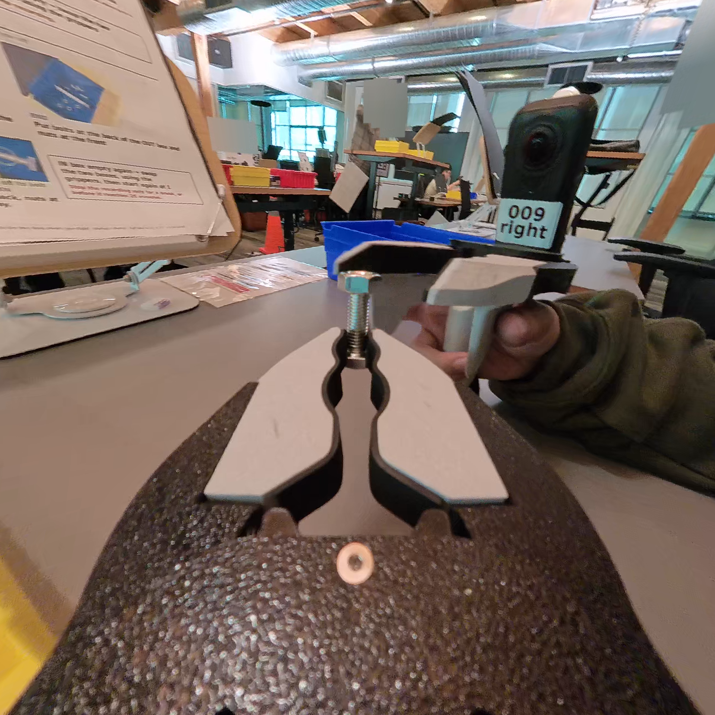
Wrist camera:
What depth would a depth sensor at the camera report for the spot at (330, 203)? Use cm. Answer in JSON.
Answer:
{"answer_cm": 368.1}
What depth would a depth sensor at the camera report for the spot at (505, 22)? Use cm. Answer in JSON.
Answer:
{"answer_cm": 424.4}
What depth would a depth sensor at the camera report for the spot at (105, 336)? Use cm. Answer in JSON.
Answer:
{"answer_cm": 34.3}
